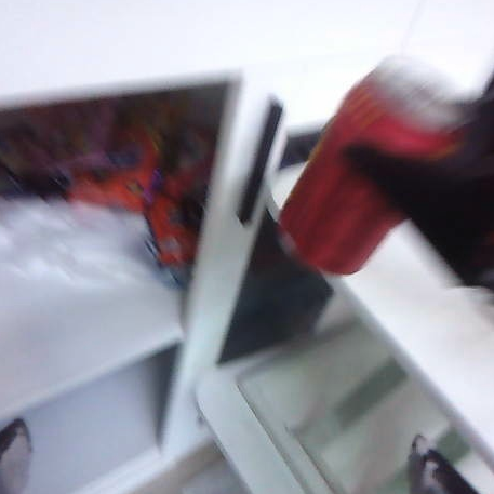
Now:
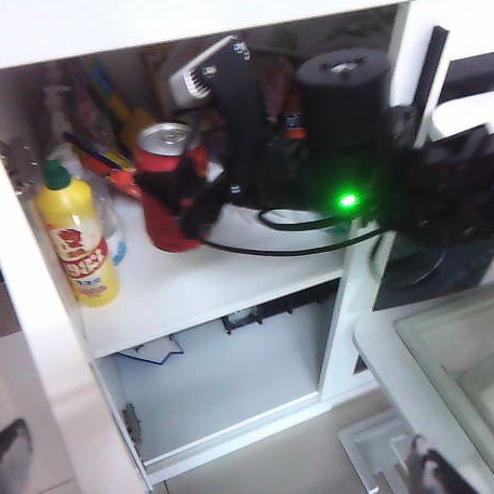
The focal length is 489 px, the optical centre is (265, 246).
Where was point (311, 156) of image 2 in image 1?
moved
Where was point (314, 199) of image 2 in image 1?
moved
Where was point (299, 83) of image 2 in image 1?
moved
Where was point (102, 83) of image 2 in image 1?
out of view
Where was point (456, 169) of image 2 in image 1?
moved
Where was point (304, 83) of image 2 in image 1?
moved
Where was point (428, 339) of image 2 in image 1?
[269, 396]
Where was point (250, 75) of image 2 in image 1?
moved
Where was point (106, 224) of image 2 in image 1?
out of view
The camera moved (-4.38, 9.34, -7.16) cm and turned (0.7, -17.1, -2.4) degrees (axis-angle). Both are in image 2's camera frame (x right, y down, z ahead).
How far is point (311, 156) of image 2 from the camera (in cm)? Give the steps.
In image 1: it moved, so can't triangulate
Depth ≈ 33.5 cm
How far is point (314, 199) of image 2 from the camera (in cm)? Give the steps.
In image 1: it moved, so can't triangulate
Depth ≈ 35.6 cm
